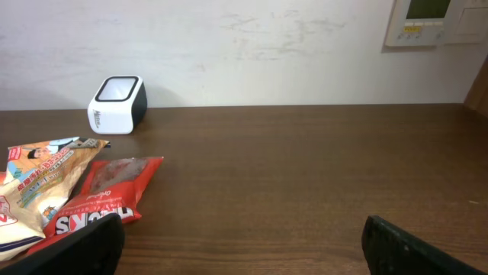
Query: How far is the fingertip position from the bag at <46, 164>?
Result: I'd put it at 0.326 m.
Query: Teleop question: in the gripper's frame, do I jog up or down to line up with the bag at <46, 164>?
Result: Move the gripper down.
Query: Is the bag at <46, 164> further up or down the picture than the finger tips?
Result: The bag at <46, 164> is further up in the picture.
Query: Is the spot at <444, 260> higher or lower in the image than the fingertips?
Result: The spot at <444, 260> is lower in the image.
